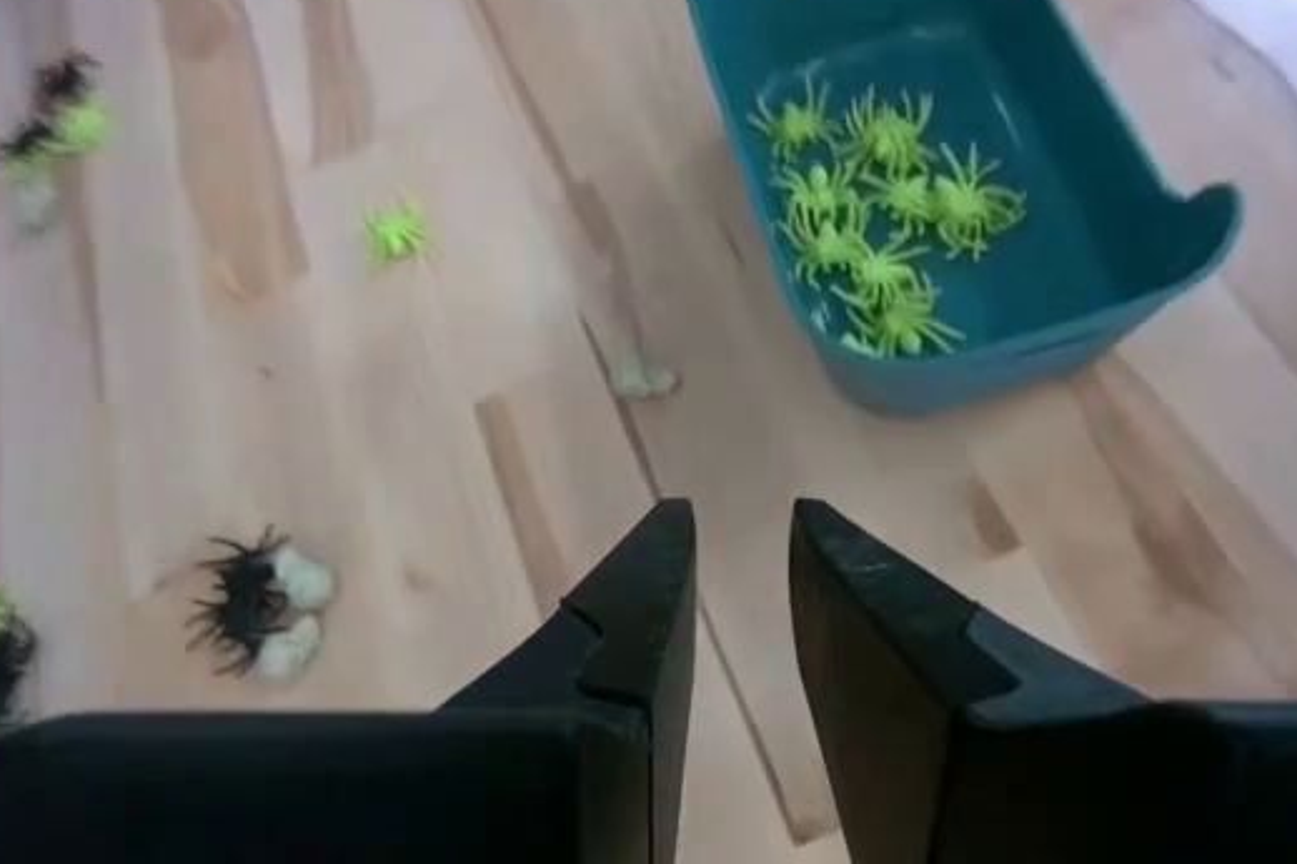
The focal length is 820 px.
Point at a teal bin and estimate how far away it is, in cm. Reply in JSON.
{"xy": [950, 28], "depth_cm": 27.1}
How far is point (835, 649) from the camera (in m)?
0.086
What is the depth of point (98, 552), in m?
0.274
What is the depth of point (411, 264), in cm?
29.2
